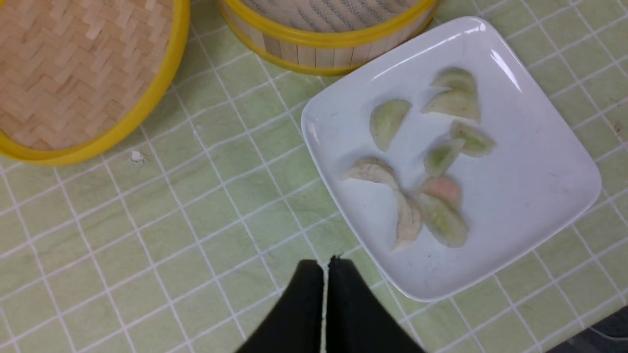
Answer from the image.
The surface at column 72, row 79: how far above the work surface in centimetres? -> about 1.7cm
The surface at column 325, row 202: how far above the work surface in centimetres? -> about 0.0cm
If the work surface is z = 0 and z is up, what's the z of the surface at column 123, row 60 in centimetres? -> about 3.8cm
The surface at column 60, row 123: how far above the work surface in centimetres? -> about 3.0cm
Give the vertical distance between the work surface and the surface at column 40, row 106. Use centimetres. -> about 1.6cm
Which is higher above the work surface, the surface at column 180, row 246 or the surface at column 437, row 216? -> the surface at column 437, row 216
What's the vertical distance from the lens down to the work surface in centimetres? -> about 44.1cm
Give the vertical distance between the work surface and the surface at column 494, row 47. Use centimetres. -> about 1.9cm
